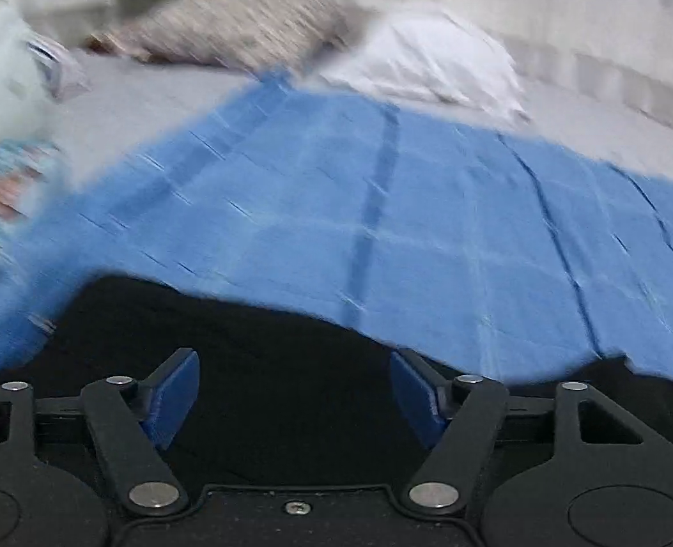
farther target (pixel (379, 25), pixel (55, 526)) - pixel (379, 25)
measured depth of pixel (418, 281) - 41.1 centimeters
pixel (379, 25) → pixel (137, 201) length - 88.1 centimeters
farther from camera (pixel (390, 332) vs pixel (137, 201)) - pixel (137, 201)
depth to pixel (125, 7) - 146.4 centimeters
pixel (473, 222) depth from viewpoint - 51.2 centimeters
